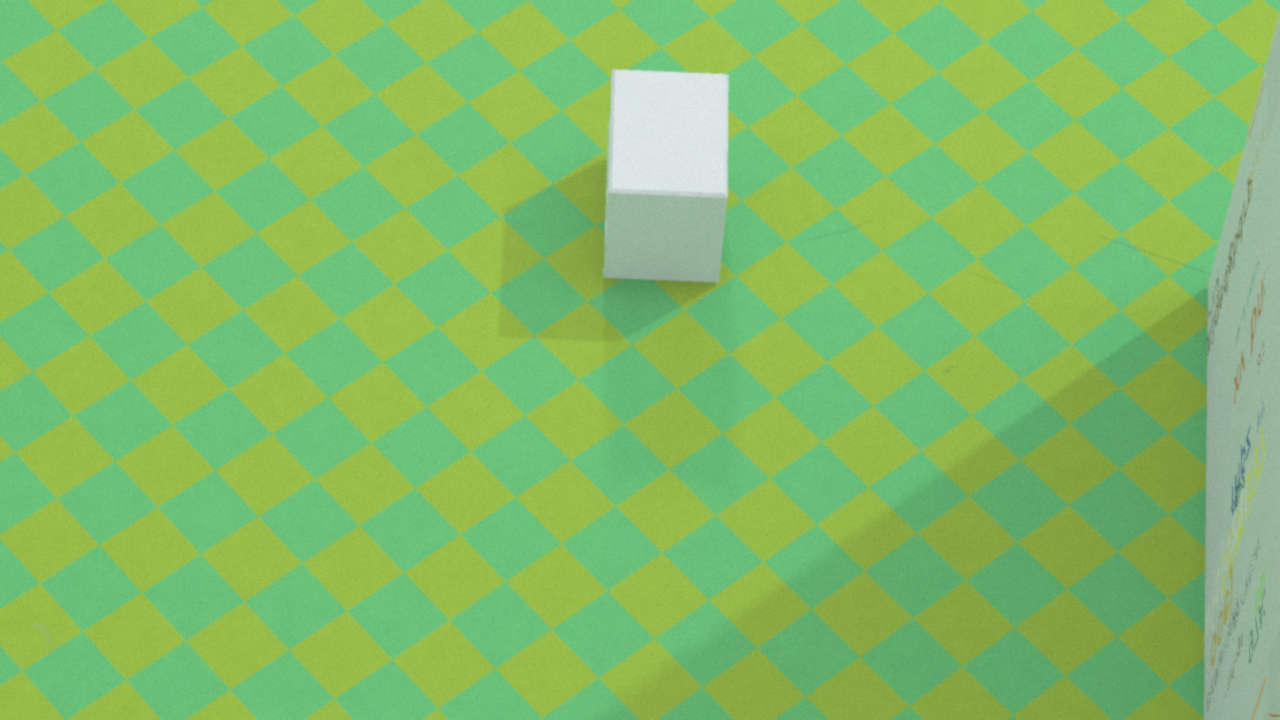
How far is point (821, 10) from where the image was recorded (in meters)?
1.187

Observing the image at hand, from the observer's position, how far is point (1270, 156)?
102.6 centimetres

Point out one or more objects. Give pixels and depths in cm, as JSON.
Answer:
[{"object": "block", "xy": [666, 176], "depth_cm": 109.5}]

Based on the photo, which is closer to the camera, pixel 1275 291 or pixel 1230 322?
pixel 1275 291

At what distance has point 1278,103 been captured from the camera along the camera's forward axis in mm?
1021

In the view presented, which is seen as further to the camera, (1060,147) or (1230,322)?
(1060,147)

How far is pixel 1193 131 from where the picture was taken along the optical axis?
116.6 centimetres

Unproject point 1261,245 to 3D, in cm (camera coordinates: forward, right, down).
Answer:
(102.6, 16.1, -3.0)

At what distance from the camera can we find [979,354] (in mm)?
1115

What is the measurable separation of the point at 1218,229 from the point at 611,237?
0.179 meters

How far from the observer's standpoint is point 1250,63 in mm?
1182

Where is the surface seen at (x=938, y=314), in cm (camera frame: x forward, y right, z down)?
(112.2, 8.5, -1.3)

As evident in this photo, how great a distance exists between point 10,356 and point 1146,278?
1.057ft

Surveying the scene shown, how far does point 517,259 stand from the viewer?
44.38 inches

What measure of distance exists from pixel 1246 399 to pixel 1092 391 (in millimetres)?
89

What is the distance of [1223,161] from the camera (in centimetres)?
116.0

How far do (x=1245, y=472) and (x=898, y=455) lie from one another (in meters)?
0.115

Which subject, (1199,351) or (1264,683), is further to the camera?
(1199,351)
